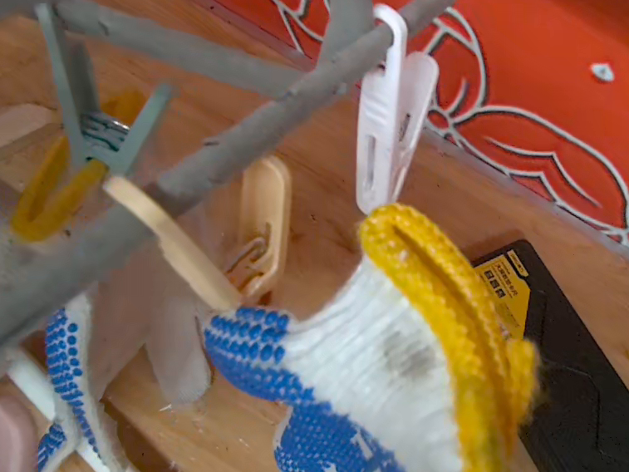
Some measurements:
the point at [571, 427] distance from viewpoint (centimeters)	36.8
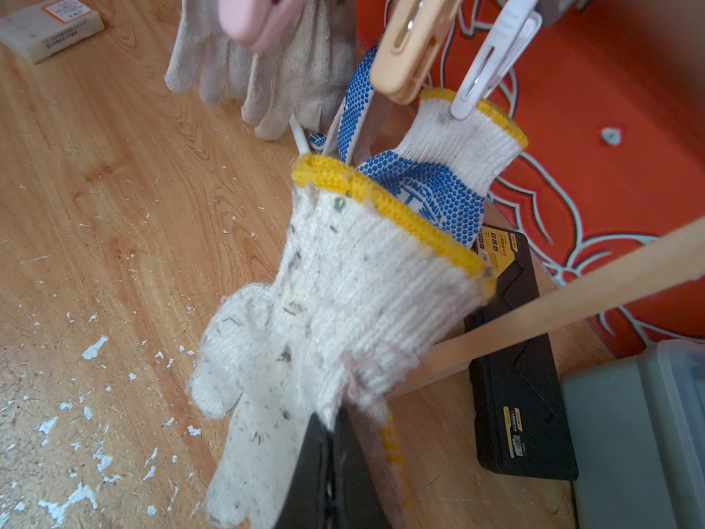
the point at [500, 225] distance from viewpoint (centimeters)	44.0
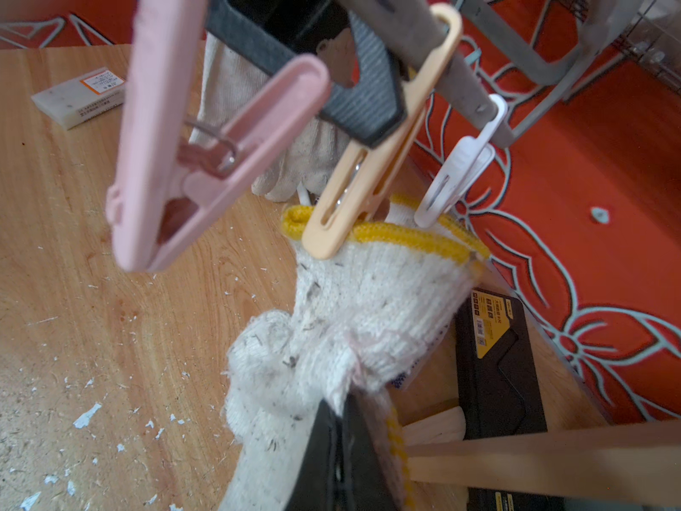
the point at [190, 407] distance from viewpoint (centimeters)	25.9
